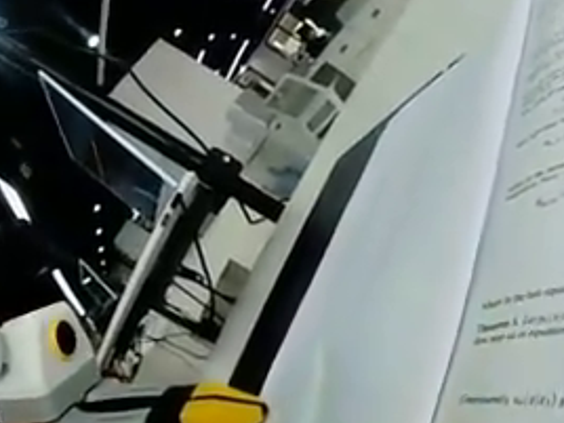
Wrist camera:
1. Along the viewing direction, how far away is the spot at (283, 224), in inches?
22.7 in
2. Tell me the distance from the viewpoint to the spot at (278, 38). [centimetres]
527.7 cm
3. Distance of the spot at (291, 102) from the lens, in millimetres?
3424 mm
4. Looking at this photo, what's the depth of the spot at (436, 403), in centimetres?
11.3 cm
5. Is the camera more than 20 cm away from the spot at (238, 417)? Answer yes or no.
yes
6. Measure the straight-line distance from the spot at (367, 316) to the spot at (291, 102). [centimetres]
335.7 cm
